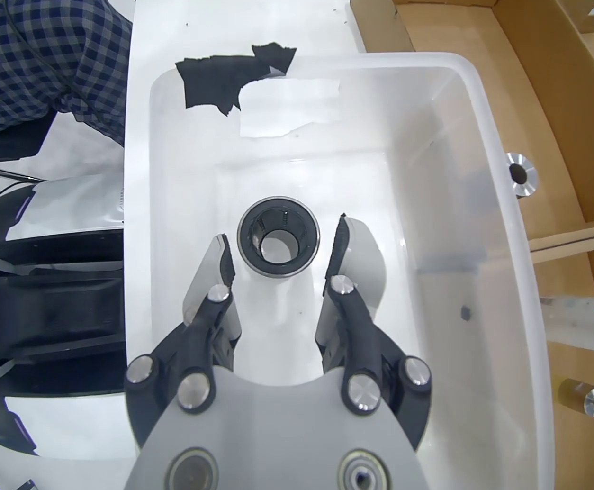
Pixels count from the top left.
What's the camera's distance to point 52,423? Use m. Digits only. 0.366
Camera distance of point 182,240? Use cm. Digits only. 20.2
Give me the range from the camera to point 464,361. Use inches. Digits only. 6.2
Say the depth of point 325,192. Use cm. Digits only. 21.7
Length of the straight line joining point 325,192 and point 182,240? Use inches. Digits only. 5.5
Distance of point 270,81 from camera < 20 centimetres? Yep.
